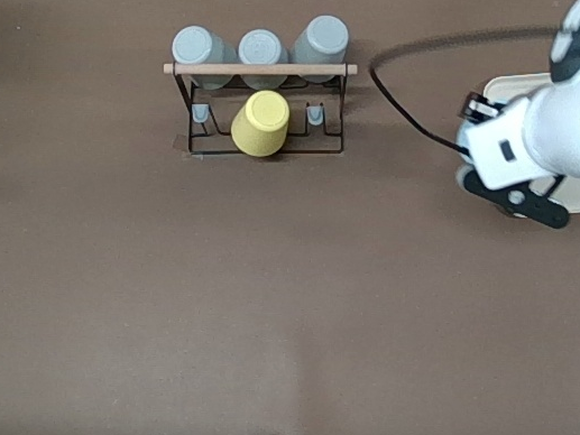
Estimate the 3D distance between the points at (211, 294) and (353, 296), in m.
0.202
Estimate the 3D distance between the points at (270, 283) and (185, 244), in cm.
13.6
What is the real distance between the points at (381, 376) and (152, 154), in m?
0.463
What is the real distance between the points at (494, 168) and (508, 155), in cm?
1.9
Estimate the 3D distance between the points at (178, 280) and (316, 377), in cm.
23.5
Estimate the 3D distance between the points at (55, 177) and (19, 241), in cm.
10.5
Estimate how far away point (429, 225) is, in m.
1.071
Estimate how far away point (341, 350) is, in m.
1.013
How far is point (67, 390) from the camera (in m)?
0.996
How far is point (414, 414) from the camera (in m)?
0.990
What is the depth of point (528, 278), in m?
1.043
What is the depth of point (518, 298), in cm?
103.4
